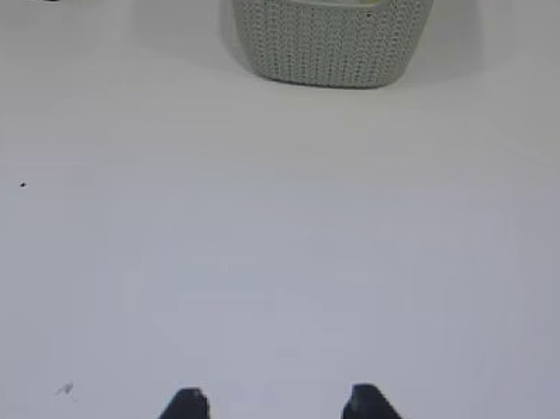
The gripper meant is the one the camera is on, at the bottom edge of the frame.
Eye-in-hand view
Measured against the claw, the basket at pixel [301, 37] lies right.
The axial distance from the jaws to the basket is 40 centimetres.
